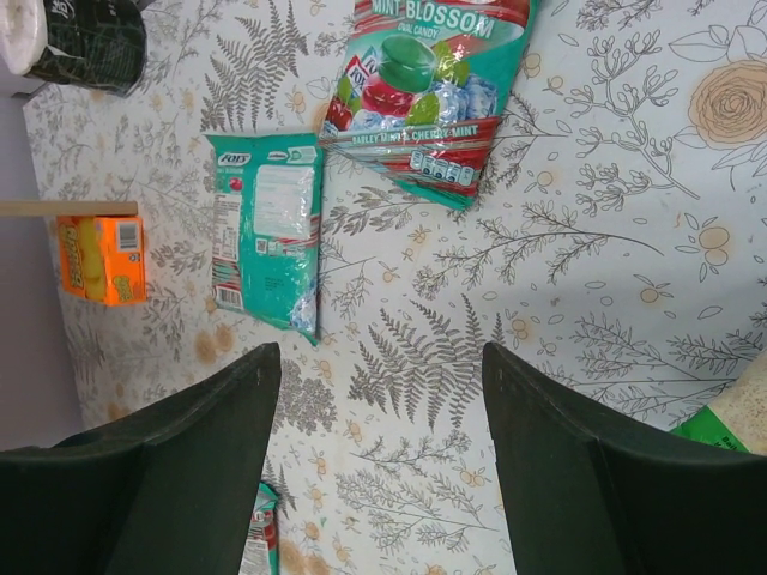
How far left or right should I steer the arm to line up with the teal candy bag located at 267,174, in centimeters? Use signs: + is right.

-9.6

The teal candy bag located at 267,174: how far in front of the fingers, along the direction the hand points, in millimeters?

246

